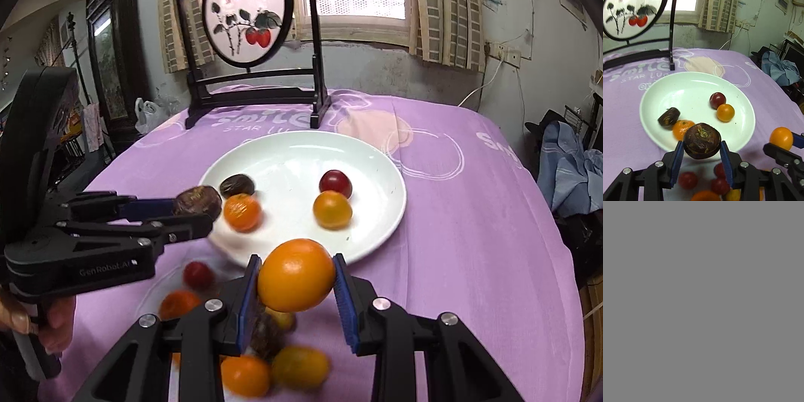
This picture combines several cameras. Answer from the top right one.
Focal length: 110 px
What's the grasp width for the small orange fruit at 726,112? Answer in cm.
About 4 centimeters, judging by the image.
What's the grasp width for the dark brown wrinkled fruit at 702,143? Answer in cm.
Around 4 centimeters across.
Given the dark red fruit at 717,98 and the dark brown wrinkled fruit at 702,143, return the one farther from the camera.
I think the dark red fruit.
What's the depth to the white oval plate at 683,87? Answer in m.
0.30 meters from the camera.
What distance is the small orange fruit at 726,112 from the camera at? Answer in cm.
I'd estimate 22 centimeters.
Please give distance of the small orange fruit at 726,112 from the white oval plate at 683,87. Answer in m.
It's about 0.14 meters.
